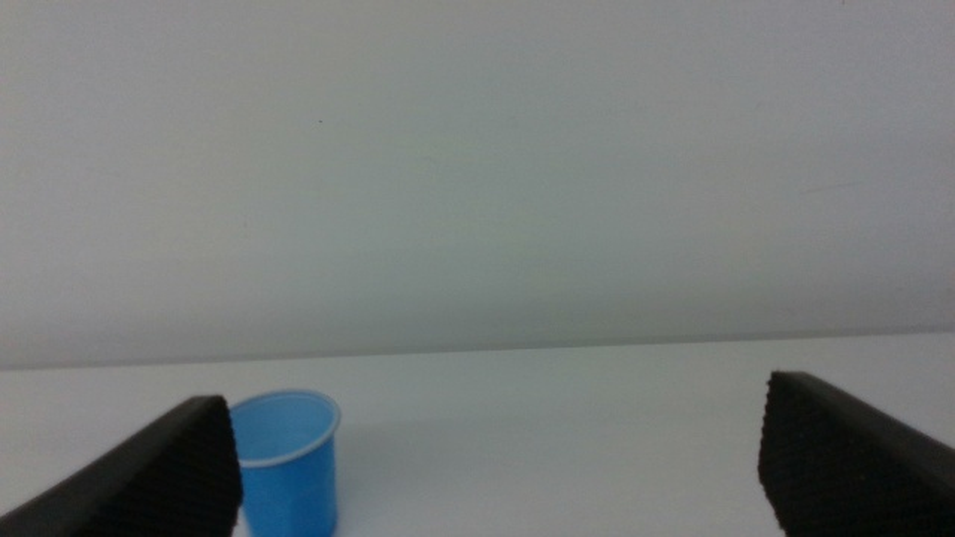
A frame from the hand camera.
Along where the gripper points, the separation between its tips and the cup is twenty-four centimetres.
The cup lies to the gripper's left.
